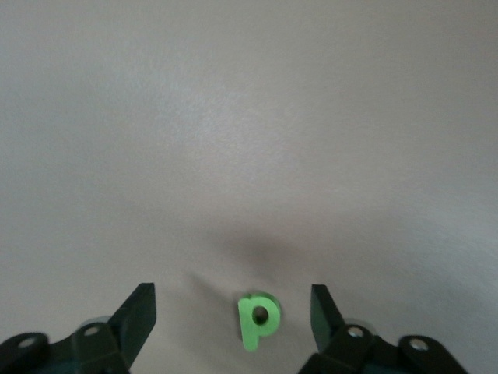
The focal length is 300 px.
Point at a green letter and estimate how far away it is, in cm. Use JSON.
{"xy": [258, 308], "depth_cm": 18.6}
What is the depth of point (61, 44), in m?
0.201
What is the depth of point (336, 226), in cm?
17.9
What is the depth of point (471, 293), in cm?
17.0
